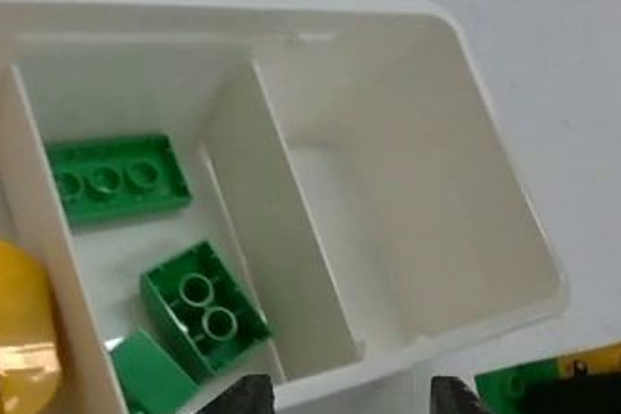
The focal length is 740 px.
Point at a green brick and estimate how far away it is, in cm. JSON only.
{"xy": [207, 324], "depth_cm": 29.2}
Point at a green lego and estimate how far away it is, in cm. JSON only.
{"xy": [128, 177], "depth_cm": 29.5}
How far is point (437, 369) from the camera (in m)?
0.367
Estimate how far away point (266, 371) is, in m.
0.313
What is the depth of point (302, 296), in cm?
28.8
